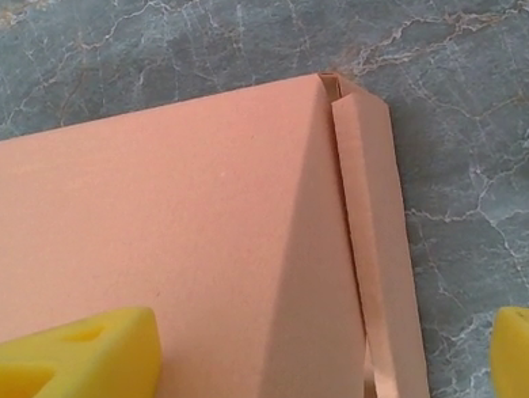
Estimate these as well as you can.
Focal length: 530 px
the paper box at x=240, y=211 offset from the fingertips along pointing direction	26 mm
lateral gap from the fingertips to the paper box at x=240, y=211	left 18 mm
